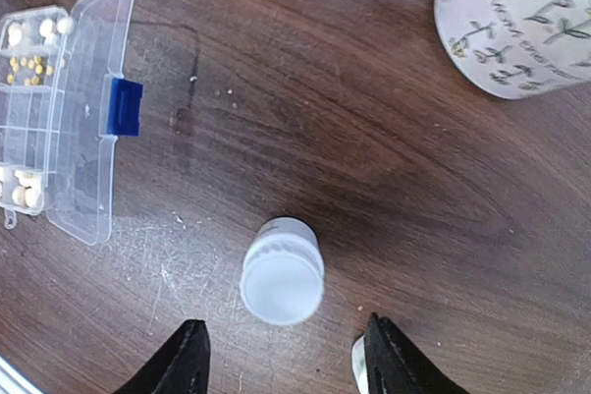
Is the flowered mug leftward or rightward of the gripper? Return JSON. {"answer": "right"}
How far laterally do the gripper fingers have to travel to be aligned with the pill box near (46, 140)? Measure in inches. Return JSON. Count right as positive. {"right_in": -5.5}
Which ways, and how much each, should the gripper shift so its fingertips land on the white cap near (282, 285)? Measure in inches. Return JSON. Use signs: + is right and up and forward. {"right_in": -0.1, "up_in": 0.1, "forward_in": 0.8}
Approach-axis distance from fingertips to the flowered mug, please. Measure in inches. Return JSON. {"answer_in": 1.8}
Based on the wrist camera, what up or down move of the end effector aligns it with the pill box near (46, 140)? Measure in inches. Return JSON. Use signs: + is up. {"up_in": 1.2}
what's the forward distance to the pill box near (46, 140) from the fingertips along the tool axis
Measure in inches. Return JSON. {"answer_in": 3.5}
